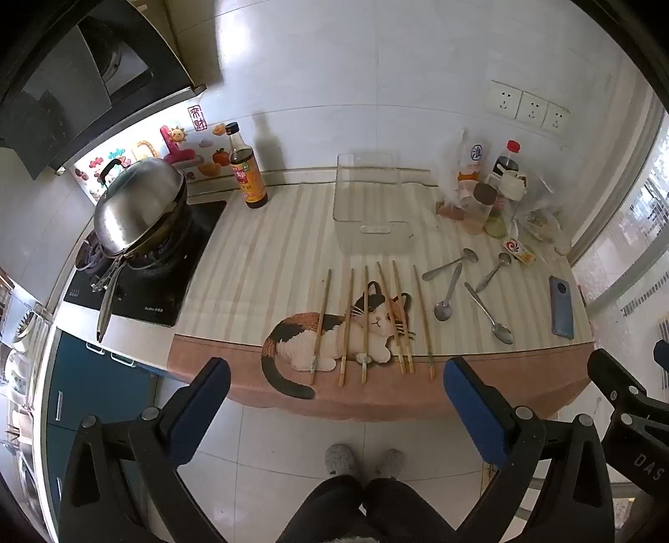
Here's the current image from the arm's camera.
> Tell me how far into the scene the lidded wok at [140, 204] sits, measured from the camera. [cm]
42.4 cm
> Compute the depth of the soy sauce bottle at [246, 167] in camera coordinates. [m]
0.532 m
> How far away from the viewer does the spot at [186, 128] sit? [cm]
52.0 cm
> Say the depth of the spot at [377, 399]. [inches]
15.3 in
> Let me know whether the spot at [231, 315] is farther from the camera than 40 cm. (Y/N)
Y
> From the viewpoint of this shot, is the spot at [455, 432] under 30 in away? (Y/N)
N
